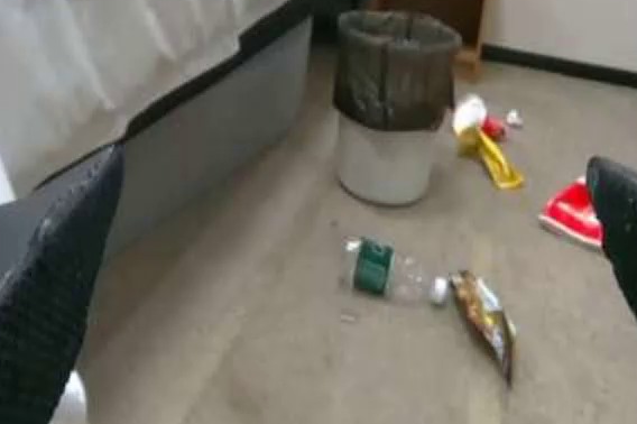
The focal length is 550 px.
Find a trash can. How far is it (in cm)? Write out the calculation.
Location: (397, 54)
Edges: (334, 104), (445, 111)
Size in the image = √((445 - 334)² + (111 - 104)²) = 111 px
Real size ≈ 21.5 cm
Depth = focal length · real size / size in the image = 550 · 21.5 / 111 = 106.5 cm
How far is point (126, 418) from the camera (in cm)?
63.3
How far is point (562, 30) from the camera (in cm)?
198.2
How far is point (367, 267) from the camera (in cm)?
85.0
